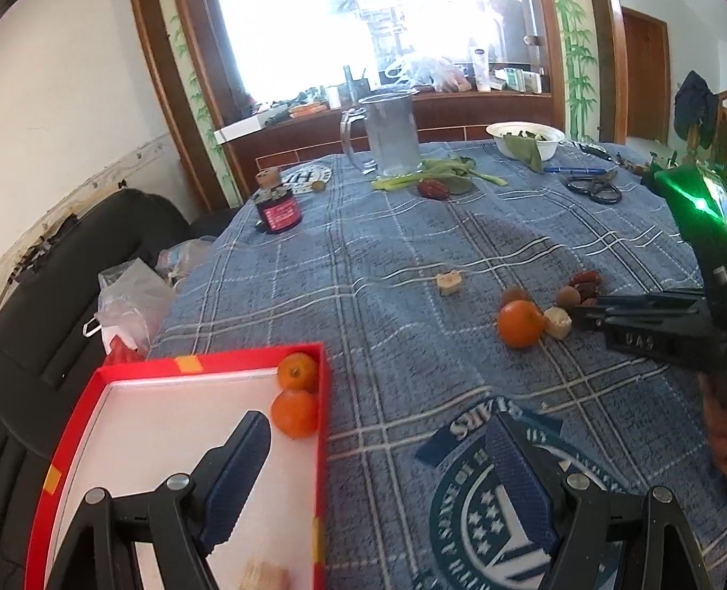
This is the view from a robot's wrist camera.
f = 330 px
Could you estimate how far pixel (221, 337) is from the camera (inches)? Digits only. 11.9
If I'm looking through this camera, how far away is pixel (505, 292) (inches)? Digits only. 9.5
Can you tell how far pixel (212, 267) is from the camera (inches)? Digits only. 15.8
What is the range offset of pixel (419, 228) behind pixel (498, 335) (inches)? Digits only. 5.8
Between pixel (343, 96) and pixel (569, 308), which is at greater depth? pixel (343, 96)
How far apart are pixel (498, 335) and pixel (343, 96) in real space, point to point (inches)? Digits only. 41.3
